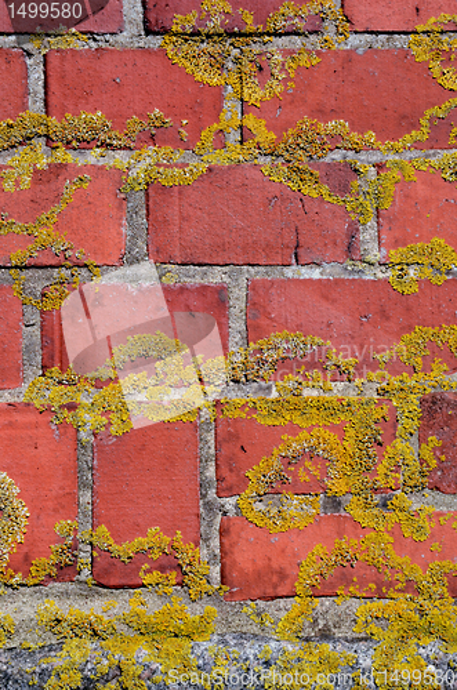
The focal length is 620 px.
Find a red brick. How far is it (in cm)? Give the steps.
Location: (250, 221)
Edge pixels: (151, 218), (355, 224)
Size in the image = √((355 - 151)² + (224 - 218)²) = 204 px
Real size ≈ 21.0 cm
Distance from the camera = focal length · real size / size in the image = 620 · 21.0 / 204 = 63.8 cm
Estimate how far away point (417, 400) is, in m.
0.641
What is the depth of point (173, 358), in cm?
63.0
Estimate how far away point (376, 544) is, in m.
0.632
